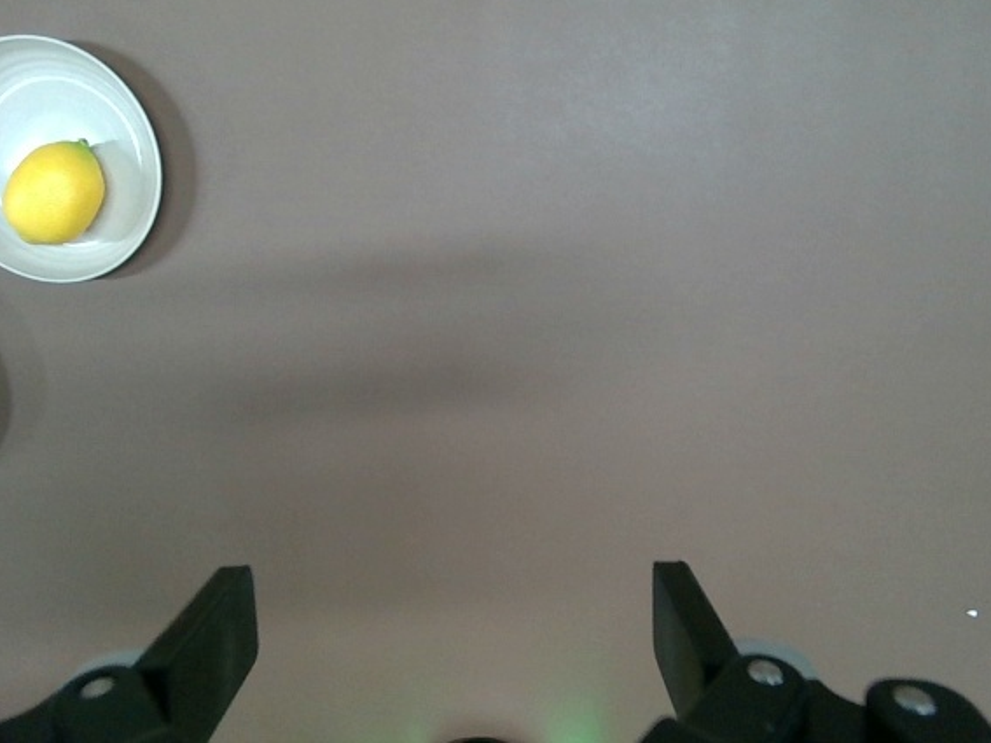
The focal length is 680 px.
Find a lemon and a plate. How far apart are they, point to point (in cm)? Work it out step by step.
Lemon: at (55, 191), depth: about 53.0 cm
Plate: at (16, 95), depth: about 56.2 cm
Gap in the image plane: about 10.3 cm
Depth gap = 56.2 - 53.0 = 3.2 cm
Total distance = sqrt(gap in the image plane^2 + depth gap^2) = sqrt(10.3^2 + 3.2^2) = 10.8 cm
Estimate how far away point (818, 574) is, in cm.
62.7
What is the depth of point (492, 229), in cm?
57.2
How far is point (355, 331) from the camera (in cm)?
59.9
